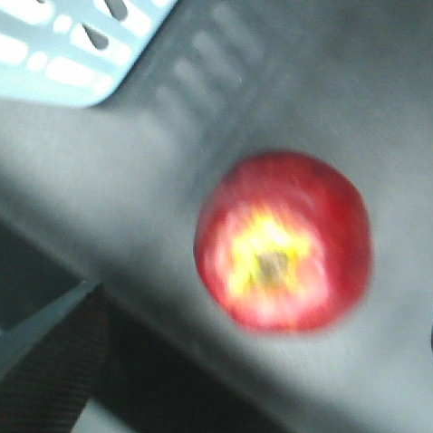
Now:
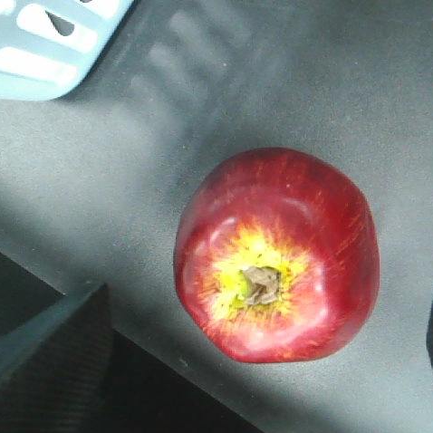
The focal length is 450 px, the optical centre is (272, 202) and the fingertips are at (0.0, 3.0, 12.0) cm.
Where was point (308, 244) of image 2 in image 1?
[312, 231]
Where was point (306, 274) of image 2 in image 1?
[310, 256]
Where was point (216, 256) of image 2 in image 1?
[234, 240]
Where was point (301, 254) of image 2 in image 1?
[306, 239]
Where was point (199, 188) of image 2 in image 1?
[218, 185]
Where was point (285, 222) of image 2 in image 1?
[293, 212]
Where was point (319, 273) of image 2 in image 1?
[321, 256]
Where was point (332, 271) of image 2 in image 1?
[333, 255]
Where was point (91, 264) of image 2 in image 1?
[115, 254]
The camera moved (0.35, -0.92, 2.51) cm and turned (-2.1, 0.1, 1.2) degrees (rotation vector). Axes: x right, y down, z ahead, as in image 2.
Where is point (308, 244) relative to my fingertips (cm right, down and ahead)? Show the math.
In image 1: (312, 231)
Lens distortion: small
With the camera's turn undone = (312, 231) rotated by (2.1, -0.1, -1.2) degrees = (312, 214)
Shift in y = 214 − 244 = -30 px
Pixels from centre = 214 − 202 = 12 px
Depth = (focal length × move down − pixels from centre × move ahead) ÷ shift = (450 × (-0.92) − 12 × 2.51) ÷ (-30) = (-414 − 30.12) ÷ (-30) = -444.12 ÷ (-30) = 14.8 cm
Right of the camera = (x − centre x) × depth ÷ focal length = (308 − 272) × 14.8 ÷ 450 = 1.2 cm
Down from the camera = (y − centre y) × depth ÷ focal length = (244 − 202) × 14.8 ÷ 450 = 1.4 cm
Offset = (right, down, depth) − fingertips = (1.2, 1.4, 14.8) − (0.0, 3.0, 12.0) = (1.2, -1.6, 2.8) cm
If I closed now, would that point be between the fingertips? no
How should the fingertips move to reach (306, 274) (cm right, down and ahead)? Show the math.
In image 1: (310, 256)
Lens distortion: small
With the camera's turn undone = (310, 256) rotated by (2.1, -0.1, -1.2) degrees = (310, 239)
Shift in y = 239 − 274 = -35 px
Pixels from centre = 239 − 202 = 37 px
Depth = (focal length × move down − pixels from centre × move ahead) ÷ shift = (450 × (-0.92) − 37 × 2.51) ÷ (-35) = (-414 − 92.87) ÷ (-35) = -506.87 ÷ (-35) = 14.5 cm
Right of the camera = (x − centre x) × depth ÷ focal length = (306 − 272) × 14.5 ÷ 450 = 1.1 cm
Down from the camera = (y − centre y) × depth ÷ focal length = (274 − 202) × 14.5 ÷ 450 = 2.3 cm
Offset = (right, down, depth) − fingertips = (1.1, 2.3, 14.5) − (0.0, 3.0, 12.0) = (1.1, -0.7, 2.5) cm
If I closed now, would that point be between the fingertips? no
